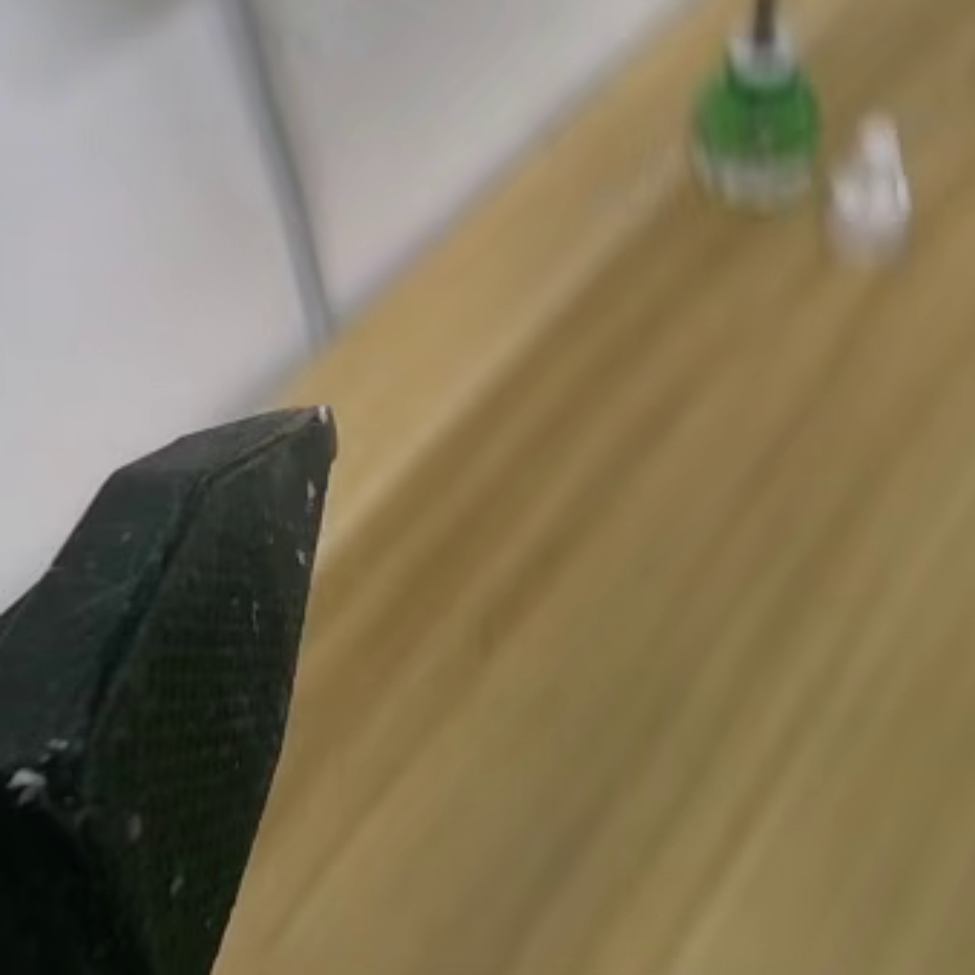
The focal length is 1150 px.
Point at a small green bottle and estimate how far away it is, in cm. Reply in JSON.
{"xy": [757, 113], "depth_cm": 39.8}
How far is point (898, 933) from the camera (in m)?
0.270
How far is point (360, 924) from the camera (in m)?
0.281
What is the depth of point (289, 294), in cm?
37.1
